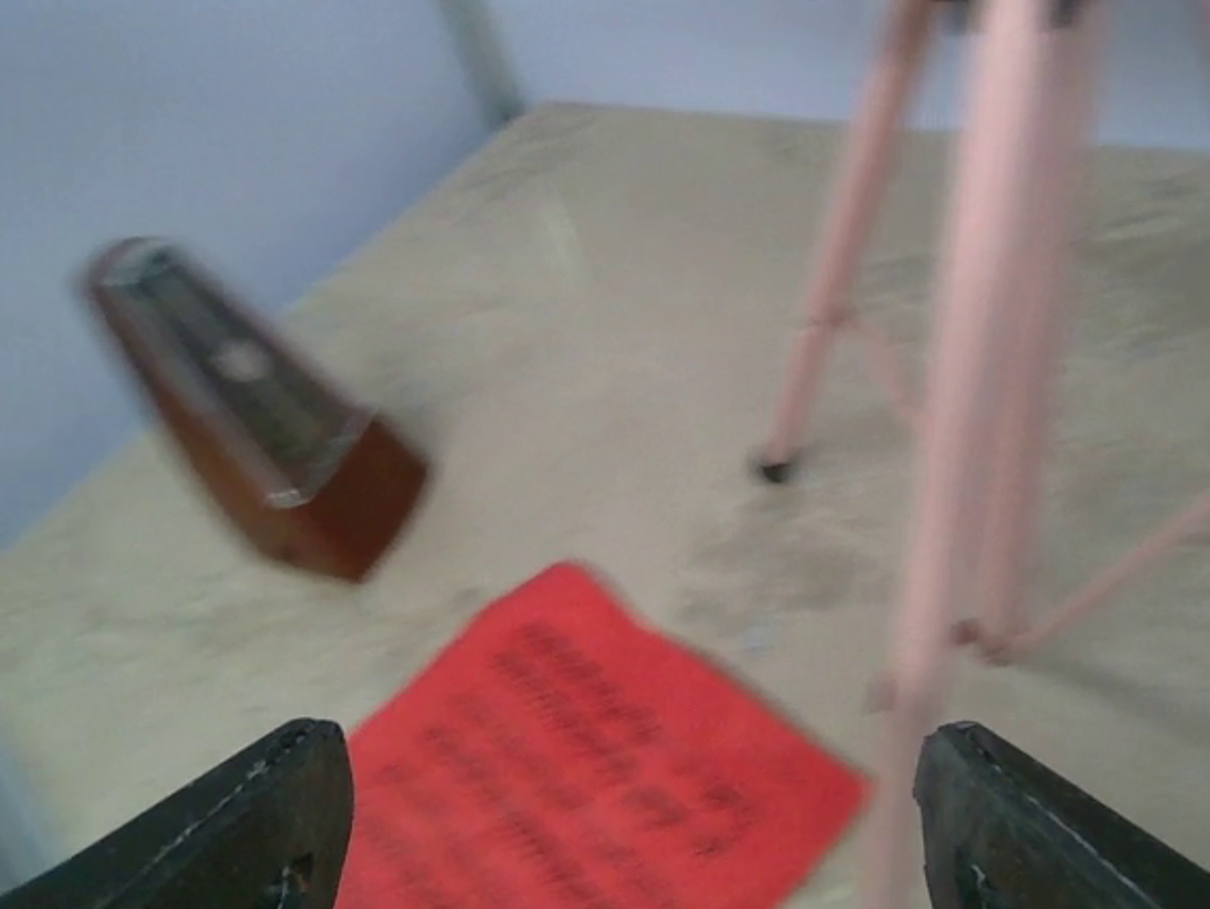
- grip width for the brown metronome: 8.1 centimeters.
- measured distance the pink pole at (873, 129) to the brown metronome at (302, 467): 34.3 centimeters.
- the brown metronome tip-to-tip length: 19.9 centimeters.
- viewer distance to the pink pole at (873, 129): 21.1 centimeters.
